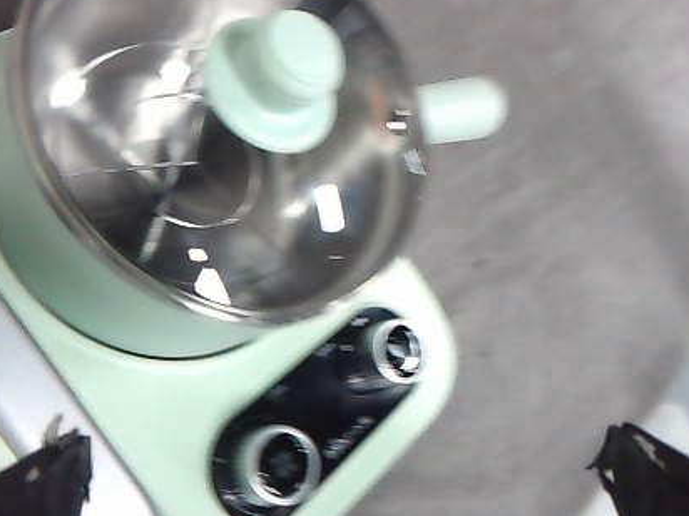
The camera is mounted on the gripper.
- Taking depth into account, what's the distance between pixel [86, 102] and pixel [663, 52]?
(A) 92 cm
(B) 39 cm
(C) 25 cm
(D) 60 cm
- (D) 60 cm
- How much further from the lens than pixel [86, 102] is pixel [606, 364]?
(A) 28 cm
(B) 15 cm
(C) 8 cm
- (A) 28 cm
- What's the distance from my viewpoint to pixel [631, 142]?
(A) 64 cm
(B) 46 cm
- (A) 64 cm
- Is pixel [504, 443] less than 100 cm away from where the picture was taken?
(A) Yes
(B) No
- (A) Yes
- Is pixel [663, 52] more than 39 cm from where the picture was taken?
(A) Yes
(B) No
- (A) Yes
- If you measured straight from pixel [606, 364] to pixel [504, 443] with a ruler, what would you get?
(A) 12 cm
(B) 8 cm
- (A) 12 cm
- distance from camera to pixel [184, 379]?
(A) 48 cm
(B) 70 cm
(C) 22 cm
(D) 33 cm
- (D) 33 cm
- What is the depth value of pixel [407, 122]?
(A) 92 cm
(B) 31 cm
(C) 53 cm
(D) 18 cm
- (B) 31 cm
